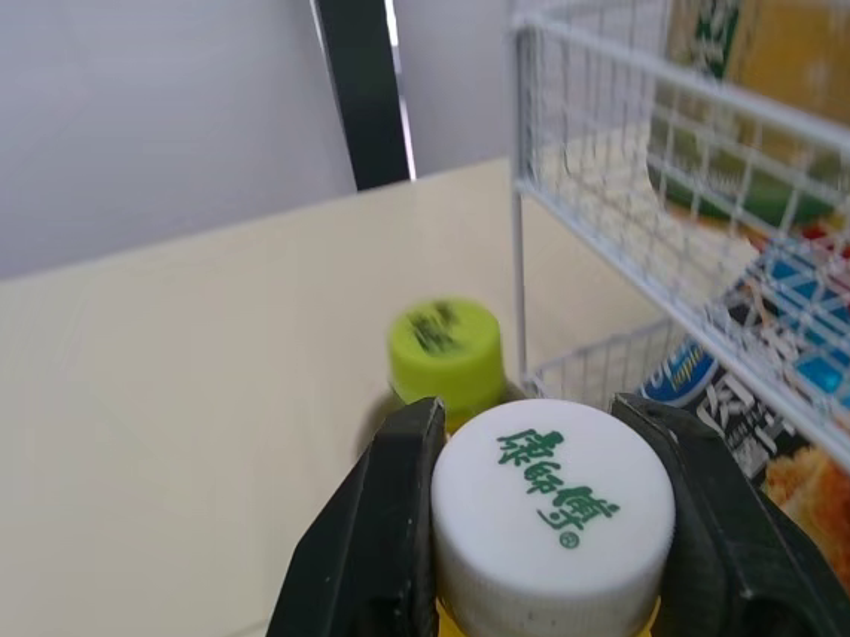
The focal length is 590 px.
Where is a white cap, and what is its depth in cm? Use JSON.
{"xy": [554, 502], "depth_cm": 7.2}
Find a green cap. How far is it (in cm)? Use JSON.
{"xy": [444, 349], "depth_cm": 14.8}
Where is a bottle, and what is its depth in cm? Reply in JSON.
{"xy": [785, 51], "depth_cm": 13.9}
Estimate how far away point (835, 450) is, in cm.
12.0
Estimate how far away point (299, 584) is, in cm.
6.1
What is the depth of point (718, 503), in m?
0.067
